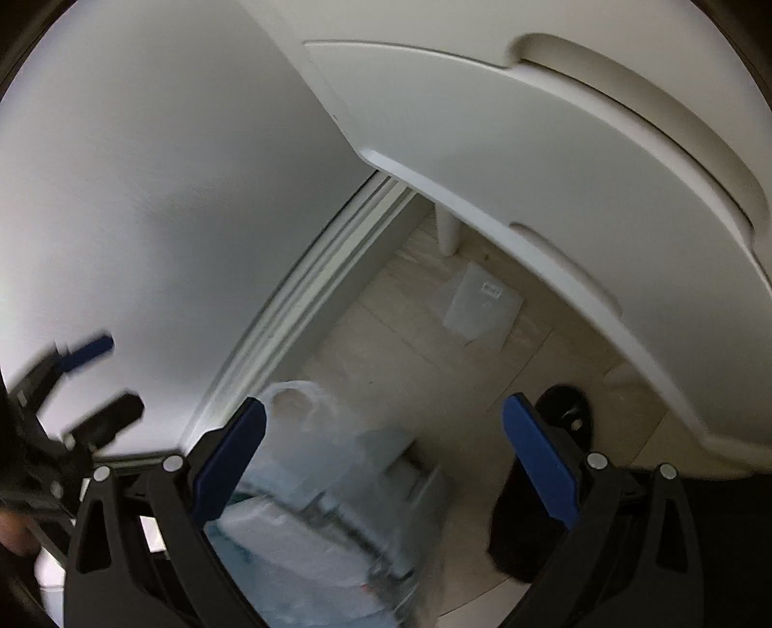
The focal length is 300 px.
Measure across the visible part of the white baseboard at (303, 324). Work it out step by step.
True size ≈ 11.4 cm
Edges: (272, 298), (321, 339)
Size in the image = √((321 - 272)² + (339 - 298)²) = 64 px
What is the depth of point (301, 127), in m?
0.297
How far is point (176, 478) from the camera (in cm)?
5.9
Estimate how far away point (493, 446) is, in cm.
40.0
